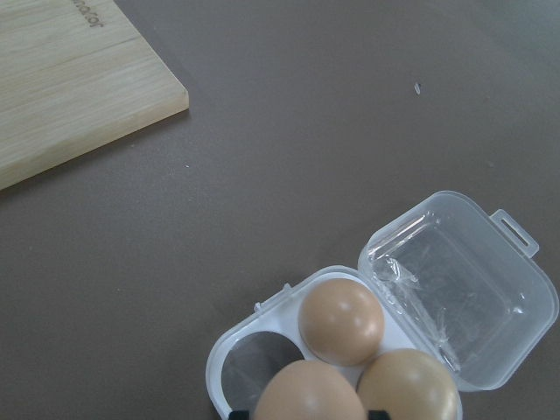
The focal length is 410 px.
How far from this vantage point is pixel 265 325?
205 millimetres

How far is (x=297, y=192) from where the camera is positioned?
286 millimetres

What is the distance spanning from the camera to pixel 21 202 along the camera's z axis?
24.5 cm

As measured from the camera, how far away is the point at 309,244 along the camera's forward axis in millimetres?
267

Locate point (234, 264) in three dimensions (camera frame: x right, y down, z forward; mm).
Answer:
(-28, 32, 251)

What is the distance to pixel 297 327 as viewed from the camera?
0.21m

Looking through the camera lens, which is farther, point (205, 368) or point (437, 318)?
point (437, 318)

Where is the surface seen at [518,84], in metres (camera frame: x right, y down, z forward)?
(0.228, -0.123, 0.389)

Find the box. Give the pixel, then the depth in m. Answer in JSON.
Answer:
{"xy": [228, 346], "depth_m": 0.197}

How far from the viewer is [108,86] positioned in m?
0.28

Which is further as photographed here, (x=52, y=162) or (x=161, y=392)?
(x=52, y=162)

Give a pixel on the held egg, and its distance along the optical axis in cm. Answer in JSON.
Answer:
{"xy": [311, 395], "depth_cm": 14.6}

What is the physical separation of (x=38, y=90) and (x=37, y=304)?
0.14 m

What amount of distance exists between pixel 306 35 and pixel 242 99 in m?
0.10

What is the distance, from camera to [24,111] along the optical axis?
256 millimetres

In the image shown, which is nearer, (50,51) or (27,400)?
(27,400)

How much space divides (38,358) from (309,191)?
0.19 meters

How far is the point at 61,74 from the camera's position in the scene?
274 millimetres

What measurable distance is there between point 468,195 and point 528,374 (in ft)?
0.42
